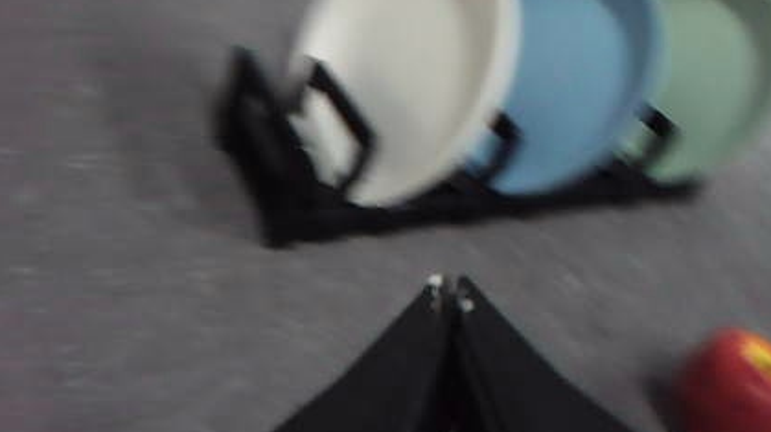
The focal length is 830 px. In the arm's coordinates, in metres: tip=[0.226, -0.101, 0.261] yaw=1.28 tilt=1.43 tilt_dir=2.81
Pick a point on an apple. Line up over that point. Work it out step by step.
Apple: at (747, 394)
Spot straight below the gripper: below the picture
Offset right in the picture ≈ 0.230 m
Offset up in the picture ≈ 0.229 m
Picture right, in the arm's axes = (cos(yaw), sin(yaw)) = (cos(1.28), sin(1.28)) = (0.287, 0.958)
Picture up, in the arm's axes = (-sin(yaw), cos(yaw)) = (-0.958, 0.287)
Move = offset right × picture right + offset up × picture up = 0.230 × (0.287, 0.958) + 0.229 × (-0.958, 0.287) = (-0.153, 0.286) m
Target = tip + move = (0.226, -0.101) + (-0.153, 0.286) = (0.073, 0.185) m
Length of the move = √((-0.153)² + 0.286²) = 0.324 m
Lined up to begin with (within 0.02 m)? 0.324 ≥ 0.02, so no
